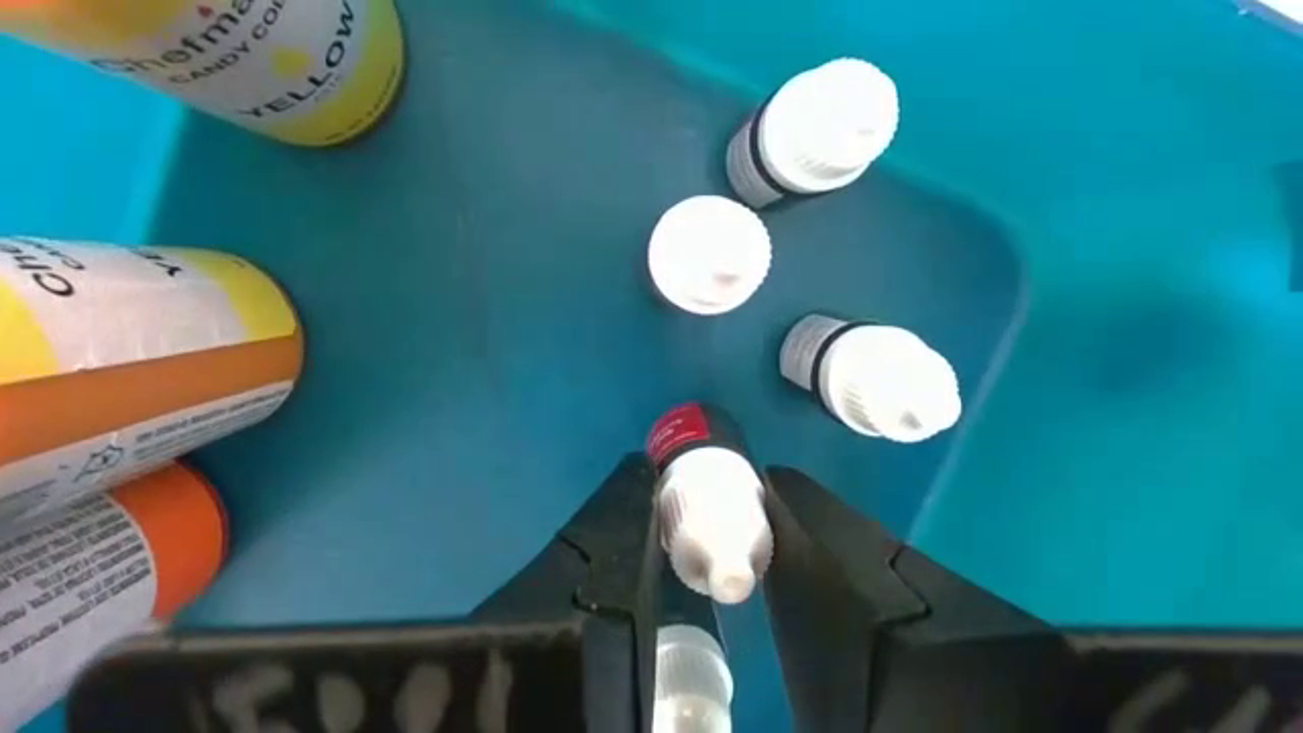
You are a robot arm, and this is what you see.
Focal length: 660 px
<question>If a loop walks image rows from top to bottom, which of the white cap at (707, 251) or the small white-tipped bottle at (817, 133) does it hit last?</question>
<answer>the white cap</answer>
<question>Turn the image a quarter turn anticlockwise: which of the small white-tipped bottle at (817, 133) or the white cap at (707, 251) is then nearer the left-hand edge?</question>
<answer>the small white-tipped bottle</answer>
